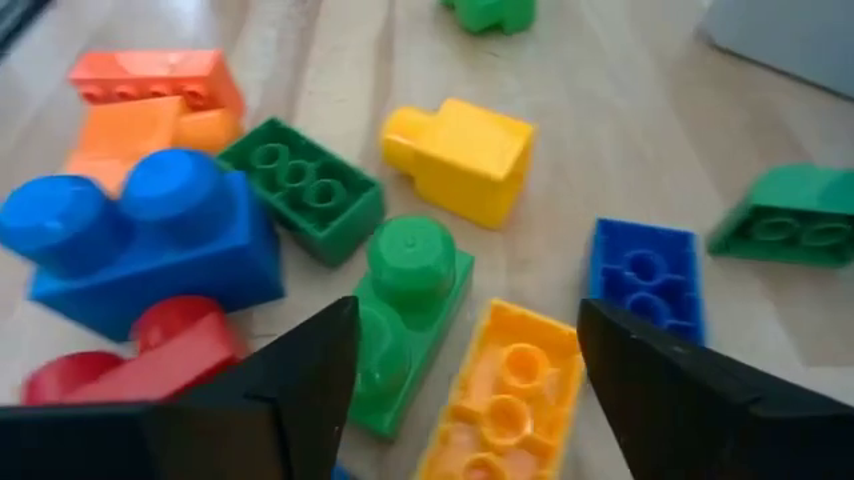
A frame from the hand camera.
Along the camera's viewing axis, the small green brick at (787, 226) is 0.144m out.
Along the camera's viewing axis, the blue brick at (645, 268) is 0.139m out.
Along the camera's viewing axis, the orange brick at (114, 78) is 0.183m out.
To aim the arm at the small green brick at (787, 226), jog it 0.109m right and 0.011m up.
In the camera picture, the jaws need to travel toward the orange brick at (114, 78) by going up.
With respect to the gripper tips, the lateral displacement of the orange brick at (114, 78) is 0.147m left.
